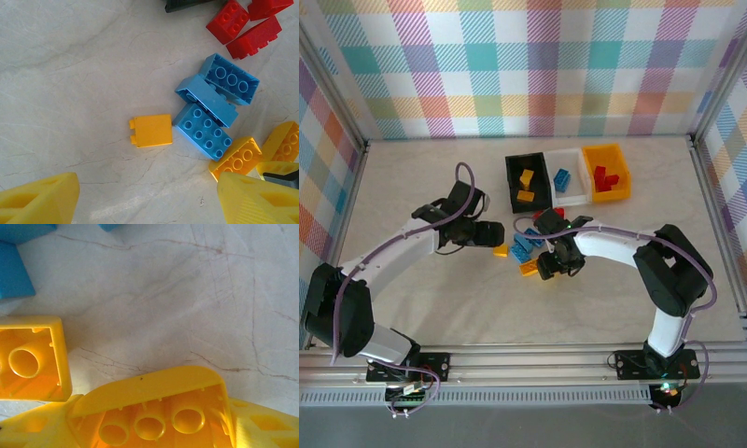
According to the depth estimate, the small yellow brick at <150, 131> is 18.7 cm from the camera.
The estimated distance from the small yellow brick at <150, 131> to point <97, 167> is 6.6 cm.
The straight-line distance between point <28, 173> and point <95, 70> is 12.1 cm.
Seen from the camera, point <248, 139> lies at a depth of 20.5 cm.
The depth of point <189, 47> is 21.3 cm.
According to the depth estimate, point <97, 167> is 19.0 cm from the camera.
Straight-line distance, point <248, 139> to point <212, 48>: 11.5 cm.
